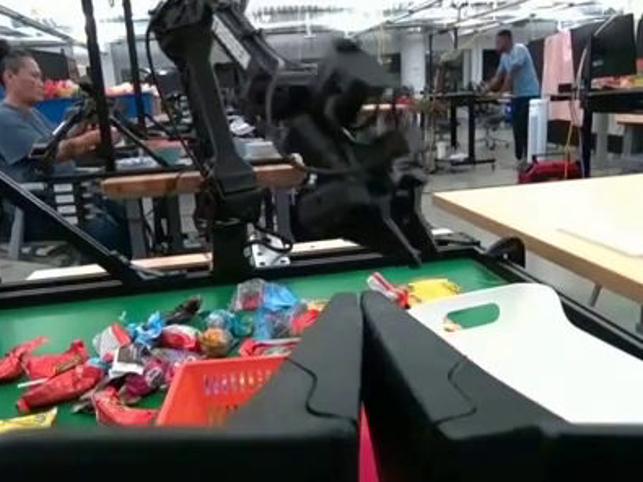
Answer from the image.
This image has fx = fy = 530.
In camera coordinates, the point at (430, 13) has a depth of 5029 mm.
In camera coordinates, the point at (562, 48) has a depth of 4245 mm.
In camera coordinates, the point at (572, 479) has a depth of 36 mm.
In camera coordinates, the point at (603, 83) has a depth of 3605 mm.
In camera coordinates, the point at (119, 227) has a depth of 2282 mm.
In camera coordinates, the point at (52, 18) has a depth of 4221 mm.
